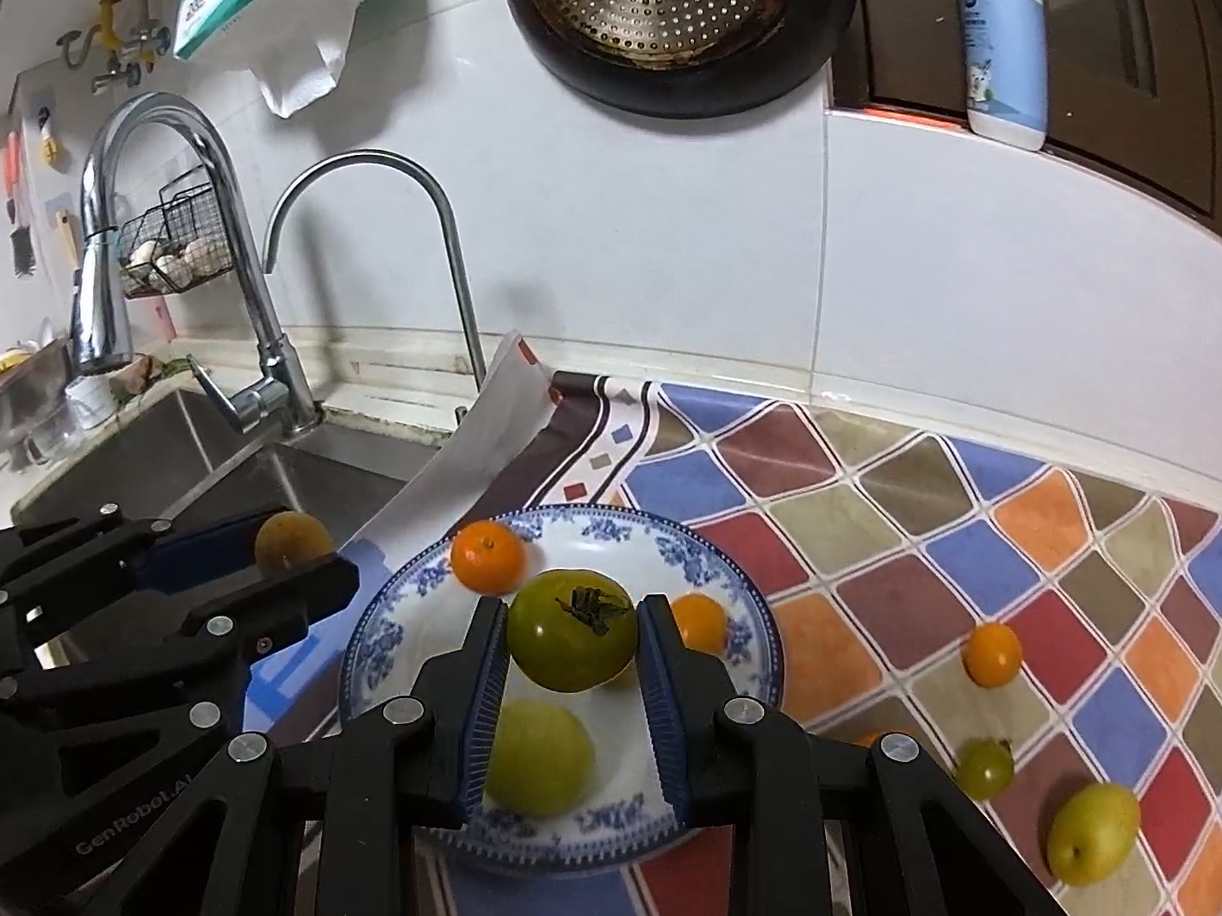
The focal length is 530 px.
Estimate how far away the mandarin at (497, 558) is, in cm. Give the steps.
Physical span ≈ 4.3 cm
Edge pixels: (450, 552), (527, 562)
Span in the image = √((527 − 450)² + (562 − 552)²) = 78 px
Distance from the camera = focal length × physical span ÷ span in the image = 530 × 4.3 ÷ 78 = 29.2 cm
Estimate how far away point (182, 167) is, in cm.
53.2
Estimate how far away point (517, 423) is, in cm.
40.0
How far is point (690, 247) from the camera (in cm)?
34.2
